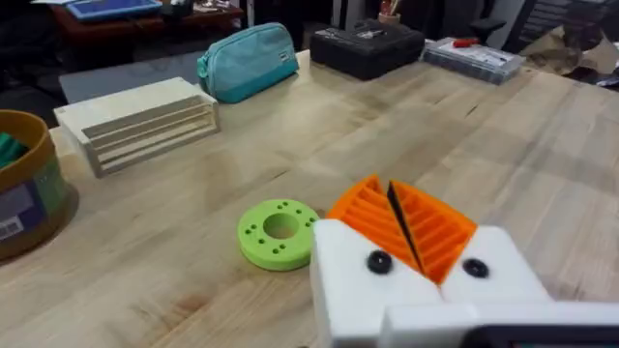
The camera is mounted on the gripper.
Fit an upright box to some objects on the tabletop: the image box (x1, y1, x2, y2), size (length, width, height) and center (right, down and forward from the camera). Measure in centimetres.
- green disc with holes: [237, 199, 318, 271]; [8.5, 7.7, 2.1]; [-3.4, 6.4, 36.9] cm

